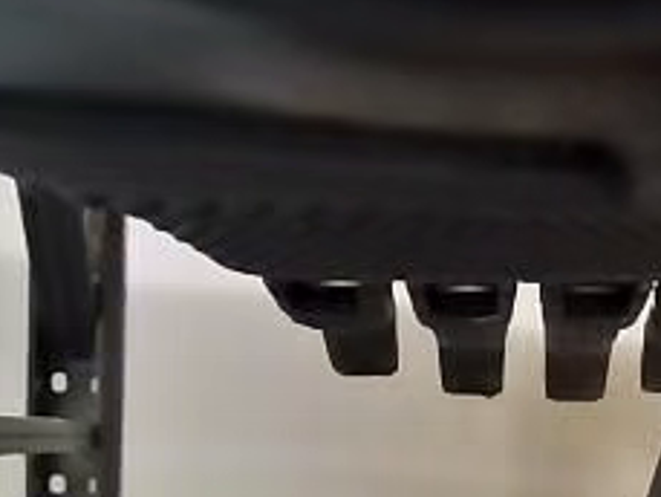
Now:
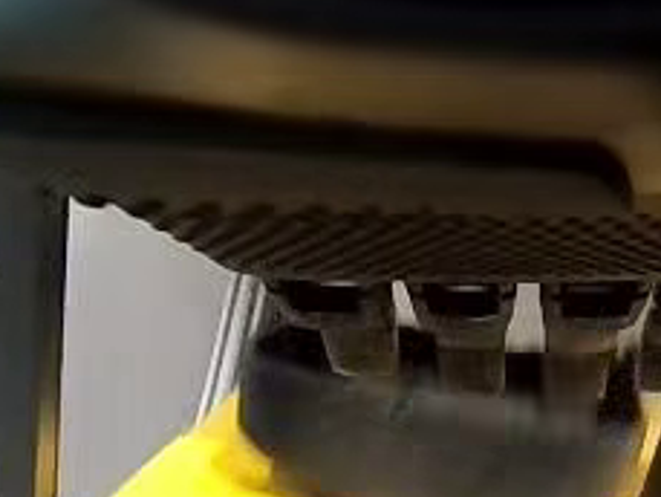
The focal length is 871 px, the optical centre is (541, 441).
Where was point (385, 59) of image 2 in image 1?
on the gripper
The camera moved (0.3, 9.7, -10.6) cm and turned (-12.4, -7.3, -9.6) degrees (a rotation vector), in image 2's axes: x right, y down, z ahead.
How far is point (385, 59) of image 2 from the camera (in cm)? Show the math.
Match in image 1: it moves with the camera, so can't triangulate
Depth: about 5.2 cm
